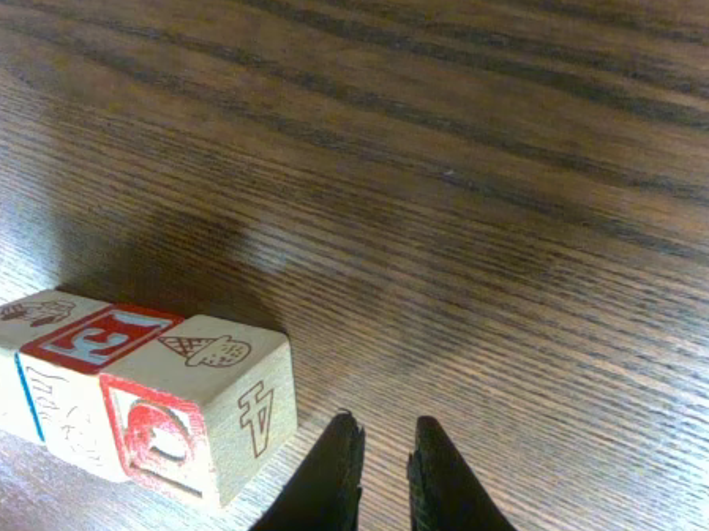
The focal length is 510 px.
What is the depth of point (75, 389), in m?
0.116
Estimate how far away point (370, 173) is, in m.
0.102
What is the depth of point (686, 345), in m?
0.087
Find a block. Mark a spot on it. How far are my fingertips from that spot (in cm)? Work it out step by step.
Where the fingertips would meet: pixel (381, 441), depth: about 9.5 cm
Block: pixel (199, 391), depth: about 10.4 cm
Ahead = object depth - fingertip depth = 10.4 - 9.5 = 0.9 cm
Right of the fingertips: about -3.7 cm
Down from the fingertips: about -0.7 cm
Total distance = sqrt(ahead^2 + right^2 + down^2) = sqrt(0.9^2 + (-3.7)^2 + (-0.7)^2) = 3.9 cm
